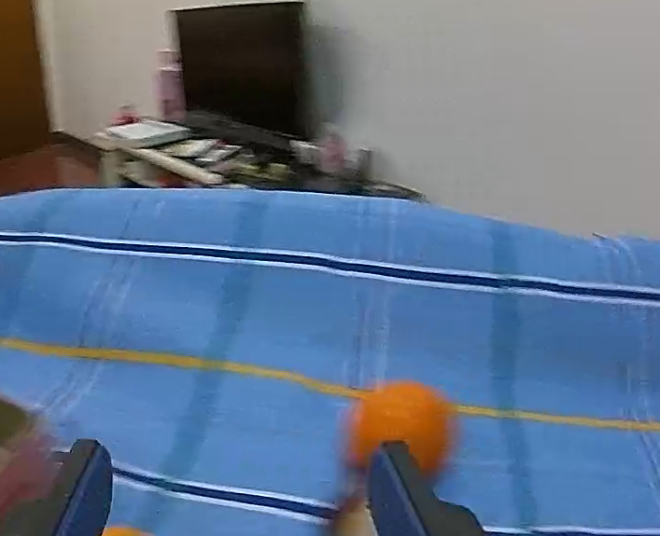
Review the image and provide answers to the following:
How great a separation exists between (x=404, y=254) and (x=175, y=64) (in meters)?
2.183

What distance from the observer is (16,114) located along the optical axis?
12.376 feet

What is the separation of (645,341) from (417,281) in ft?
0.459

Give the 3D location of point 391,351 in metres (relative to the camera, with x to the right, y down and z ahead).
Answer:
(0.034, 0.045, 0.305)

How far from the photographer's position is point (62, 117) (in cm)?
391.4

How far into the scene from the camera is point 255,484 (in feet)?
0.751

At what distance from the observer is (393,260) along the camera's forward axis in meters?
0.332

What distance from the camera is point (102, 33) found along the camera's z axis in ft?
9.824

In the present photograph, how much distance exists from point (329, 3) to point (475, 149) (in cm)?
67.1

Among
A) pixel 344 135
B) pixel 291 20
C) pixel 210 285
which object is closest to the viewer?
pixel 210 285

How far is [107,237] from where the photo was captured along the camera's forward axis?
35.7 cm

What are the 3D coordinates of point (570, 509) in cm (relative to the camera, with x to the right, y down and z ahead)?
(10.7, 10.0, 21.6)

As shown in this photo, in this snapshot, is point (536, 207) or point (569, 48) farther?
point (536, 207)

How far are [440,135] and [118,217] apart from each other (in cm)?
128.0

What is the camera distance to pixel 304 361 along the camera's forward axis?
0.988 ft

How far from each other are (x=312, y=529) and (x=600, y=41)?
1.244 meters

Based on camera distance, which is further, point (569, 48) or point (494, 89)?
point (494, 89)

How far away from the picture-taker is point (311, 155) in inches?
64.83

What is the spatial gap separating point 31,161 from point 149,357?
397.0cm

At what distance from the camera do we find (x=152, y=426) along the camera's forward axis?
259mm

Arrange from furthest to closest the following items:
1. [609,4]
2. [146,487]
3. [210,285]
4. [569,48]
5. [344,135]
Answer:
[344,135]
[569,48]
[609,4]
[210,285]
[146,487]

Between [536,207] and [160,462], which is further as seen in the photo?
[536,207]

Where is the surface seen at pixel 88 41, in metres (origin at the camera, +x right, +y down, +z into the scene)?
(-1.465, -1.462, 3.181)
